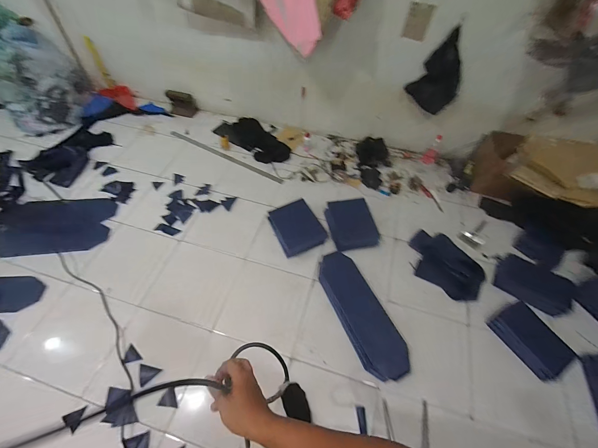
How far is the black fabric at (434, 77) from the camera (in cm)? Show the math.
Edge pixels: (461, 24), (406, 93)
Actual span ≈ 48.3 cm
Apparent span = √((461 − 406)² + (93 − 24)²) = 88 px
Focal length ≈ 270 px
Depth = focal length × actual span ÷ apparent span = 270 × 48.3 ÷ 88 = 148.2 cm
